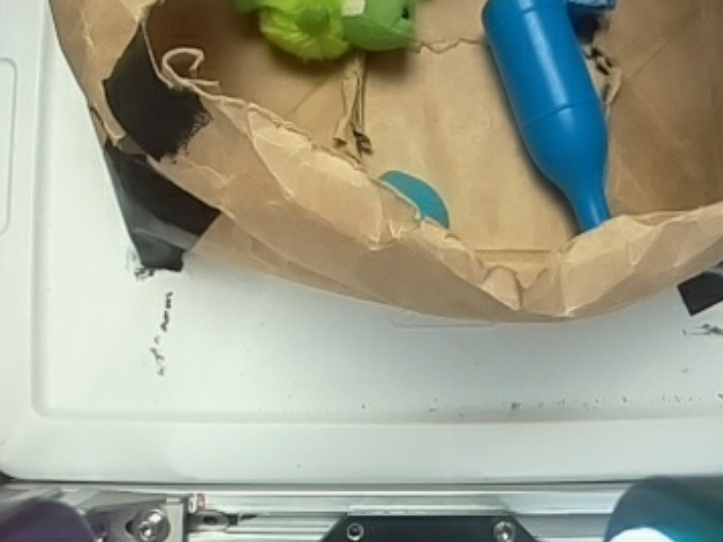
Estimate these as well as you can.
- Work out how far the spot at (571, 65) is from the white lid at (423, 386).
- 13.7 cm
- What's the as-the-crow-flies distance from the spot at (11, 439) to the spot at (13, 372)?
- 2.8 cm
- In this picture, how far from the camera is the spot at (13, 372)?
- 27.3 cm
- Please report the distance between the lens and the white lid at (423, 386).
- 27.4 cm
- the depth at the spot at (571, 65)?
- 25.9 cm
